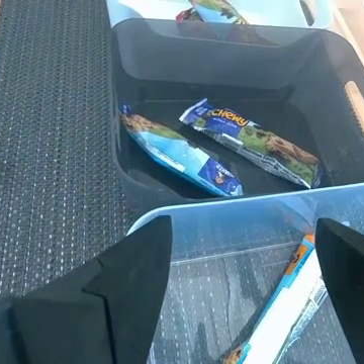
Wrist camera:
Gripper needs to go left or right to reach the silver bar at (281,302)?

right

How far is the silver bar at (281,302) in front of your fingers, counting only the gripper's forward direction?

7.8 cm

